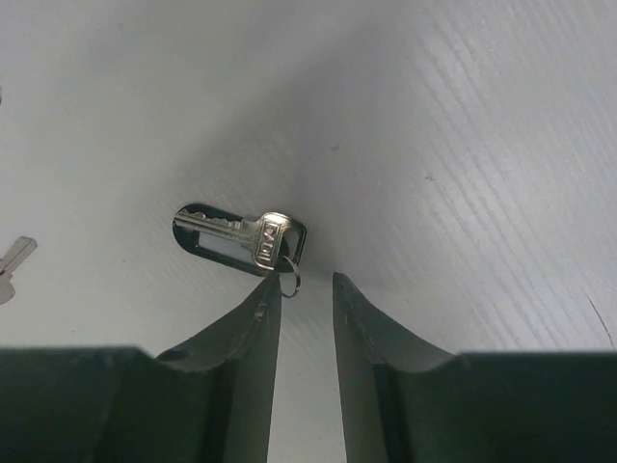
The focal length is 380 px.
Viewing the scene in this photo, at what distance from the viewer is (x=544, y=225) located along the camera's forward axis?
0.432 ft

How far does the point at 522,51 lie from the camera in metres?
0.112

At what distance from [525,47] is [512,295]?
87 mm

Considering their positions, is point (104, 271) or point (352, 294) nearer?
point (352, 294)

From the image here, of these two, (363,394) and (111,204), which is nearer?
(363,394)

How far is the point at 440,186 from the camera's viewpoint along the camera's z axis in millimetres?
133

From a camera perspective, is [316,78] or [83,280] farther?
[83,280]

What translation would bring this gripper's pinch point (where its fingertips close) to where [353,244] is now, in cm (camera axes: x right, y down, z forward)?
(1.8, -1.5, -0.2)

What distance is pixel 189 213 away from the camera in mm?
152

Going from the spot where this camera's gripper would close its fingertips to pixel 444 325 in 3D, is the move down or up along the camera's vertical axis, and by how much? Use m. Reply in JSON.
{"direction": "down", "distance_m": 0.019}

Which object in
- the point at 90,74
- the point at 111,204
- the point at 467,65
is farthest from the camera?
the point at 111,204

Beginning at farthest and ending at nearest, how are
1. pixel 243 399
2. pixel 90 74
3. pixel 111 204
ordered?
pixel 111 204 > pixel 90 74 > pixel 243 399

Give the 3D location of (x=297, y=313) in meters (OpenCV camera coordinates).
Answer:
(-0.005, 0.034, 0.166)

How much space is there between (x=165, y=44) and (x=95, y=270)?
0.107m

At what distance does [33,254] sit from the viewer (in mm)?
178

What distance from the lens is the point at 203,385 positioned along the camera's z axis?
0.045 m

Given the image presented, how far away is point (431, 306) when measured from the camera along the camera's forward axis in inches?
6.01

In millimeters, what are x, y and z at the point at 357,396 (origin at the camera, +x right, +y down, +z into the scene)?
(10, 33, 77)

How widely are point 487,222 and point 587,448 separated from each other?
0.382 ft

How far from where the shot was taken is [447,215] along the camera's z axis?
0.448 feet

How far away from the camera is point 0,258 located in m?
0.183

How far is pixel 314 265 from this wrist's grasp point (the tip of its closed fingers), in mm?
8

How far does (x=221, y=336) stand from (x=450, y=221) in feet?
0.305

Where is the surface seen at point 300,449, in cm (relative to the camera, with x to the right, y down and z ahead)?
(-0.5, 11.5, 20.2)

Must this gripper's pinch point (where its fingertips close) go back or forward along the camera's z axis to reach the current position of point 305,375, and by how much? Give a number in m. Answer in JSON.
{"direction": "forward", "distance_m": 0.030}

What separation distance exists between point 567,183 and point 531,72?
0.128 ft

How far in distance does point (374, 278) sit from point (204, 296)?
7.7 centimetres
